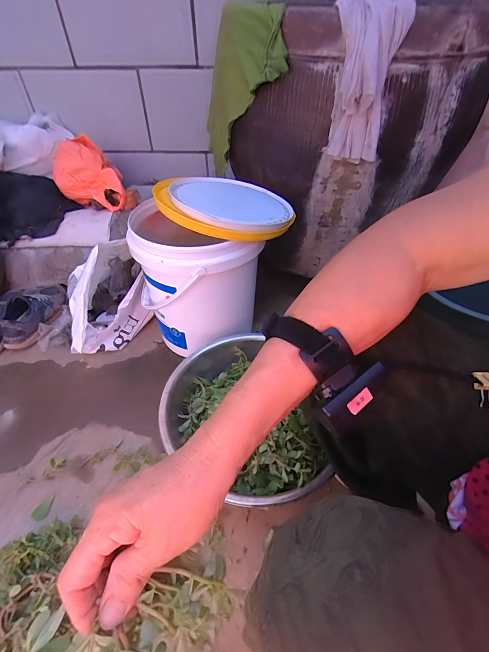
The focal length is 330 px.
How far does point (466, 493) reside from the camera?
0.31 meters

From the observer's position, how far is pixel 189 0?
980 mm

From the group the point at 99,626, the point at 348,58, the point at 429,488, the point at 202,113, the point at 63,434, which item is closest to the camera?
the point at 99,626

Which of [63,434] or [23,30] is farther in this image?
[23,30]

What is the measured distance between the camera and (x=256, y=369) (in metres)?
0.25

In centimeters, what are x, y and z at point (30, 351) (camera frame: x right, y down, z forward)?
(-56.3, 6.7, 87.1)

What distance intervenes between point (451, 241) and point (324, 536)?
21.4 cm

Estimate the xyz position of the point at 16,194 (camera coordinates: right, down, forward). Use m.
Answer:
(-0.729, -0.421, 1.060)

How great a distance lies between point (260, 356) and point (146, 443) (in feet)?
1.76

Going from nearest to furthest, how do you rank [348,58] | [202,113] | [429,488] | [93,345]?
[429,488] < [348,58] < [93,345] < [202,113]

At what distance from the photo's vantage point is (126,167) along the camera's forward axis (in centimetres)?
138.0

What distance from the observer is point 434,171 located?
0.76 meters

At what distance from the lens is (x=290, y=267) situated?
1.09 m

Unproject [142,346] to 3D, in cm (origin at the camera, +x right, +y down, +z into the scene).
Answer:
(-27.5, 5.6, 89.6)

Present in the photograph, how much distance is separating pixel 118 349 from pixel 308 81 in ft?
2.40

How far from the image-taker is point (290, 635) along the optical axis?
156 mm

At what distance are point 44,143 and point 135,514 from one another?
1412 mm

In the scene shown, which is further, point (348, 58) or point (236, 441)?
point (348, 58)

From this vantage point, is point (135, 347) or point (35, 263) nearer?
point (135, 347)

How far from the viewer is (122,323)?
34.92 inches

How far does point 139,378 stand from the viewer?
2.663 feet

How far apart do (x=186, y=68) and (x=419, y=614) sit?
1400 mm

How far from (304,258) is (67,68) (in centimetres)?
103.7
